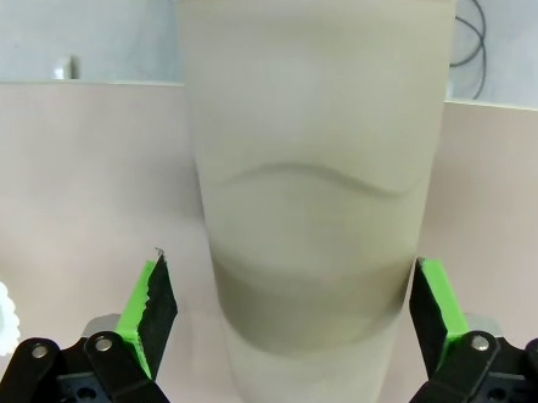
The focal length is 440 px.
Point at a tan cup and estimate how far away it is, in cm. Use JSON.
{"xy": [314, 124], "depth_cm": 10.4}
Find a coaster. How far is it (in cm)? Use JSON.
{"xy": [1, 301], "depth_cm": 23.8}
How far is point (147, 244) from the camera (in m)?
0.211
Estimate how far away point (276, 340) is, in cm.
13.2
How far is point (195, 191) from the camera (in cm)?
20.0
